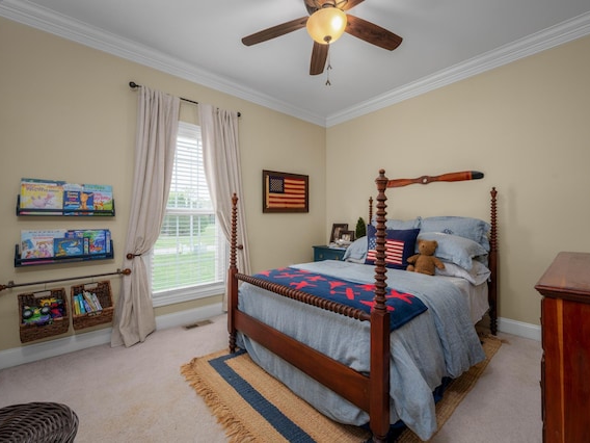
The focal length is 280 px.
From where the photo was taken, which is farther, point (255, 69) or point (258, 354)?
point (255, 69)

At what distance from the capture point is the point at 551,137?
2501 mm

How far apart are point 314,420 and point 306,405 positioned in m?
0.13

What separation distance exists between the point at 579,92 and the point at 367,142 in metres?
2.17

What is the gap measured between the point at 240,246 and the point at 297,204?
1158 millimetres

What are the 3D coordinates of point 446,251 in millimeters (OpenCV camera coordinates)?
(1340, 261, 2436)

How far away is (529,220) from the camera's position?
2.63 m

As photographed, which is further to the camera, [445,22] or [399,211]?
[399,211]

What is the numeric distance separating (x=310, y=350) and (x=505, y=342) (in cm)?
209

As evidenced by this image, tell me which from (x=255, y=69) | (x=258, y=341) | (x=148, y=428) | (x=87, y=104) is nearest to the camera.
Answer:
(x=148, y=428)

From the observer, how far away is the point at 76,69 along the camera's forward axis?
2.53 m

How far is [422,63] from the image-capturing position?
298 centimetres

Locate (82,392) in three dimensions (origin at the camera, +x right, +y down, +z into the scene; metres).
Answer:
(-1.41, 1.14, 1.91)

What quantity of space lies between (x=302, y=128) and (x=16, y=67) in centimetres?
308

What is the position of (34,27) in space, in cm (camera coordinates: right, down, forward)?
(-212, -158, 235)

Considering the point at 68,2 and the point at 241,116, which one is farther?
the point at 241,116

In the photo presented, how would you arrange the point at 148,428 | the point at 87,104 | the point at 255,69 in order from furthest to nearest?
the point at 255,69
the point at 87,104
the point at 148,428

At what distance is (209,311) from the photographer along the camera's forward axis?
10.9 ft

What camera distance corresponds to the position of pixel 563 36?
241 centimetres

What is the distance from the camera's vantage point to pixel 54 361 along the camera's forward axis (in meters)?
2.33

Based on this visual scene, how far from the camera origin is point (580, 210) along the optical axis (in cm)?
235

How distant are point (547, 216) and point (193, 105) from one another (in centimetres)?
377

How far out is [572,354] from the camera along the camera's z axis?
73 centimetres
